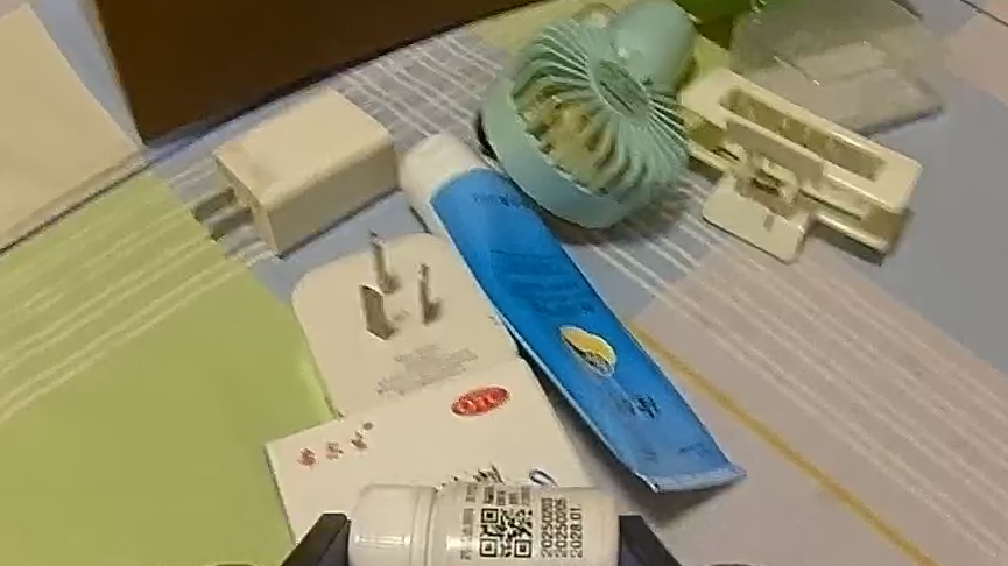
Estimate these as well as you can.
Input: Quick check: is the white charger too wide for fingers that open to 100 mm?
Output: no
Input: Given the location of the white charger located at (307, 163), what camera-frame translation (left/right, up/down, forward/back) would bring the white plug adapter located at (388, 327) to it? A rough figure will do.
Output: 32 mm left, 53 mm up and 49 mm forward
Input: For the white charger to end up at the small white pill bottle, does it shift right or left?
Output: right
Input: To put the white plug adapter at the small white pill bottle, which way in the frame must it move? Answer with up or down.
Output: down
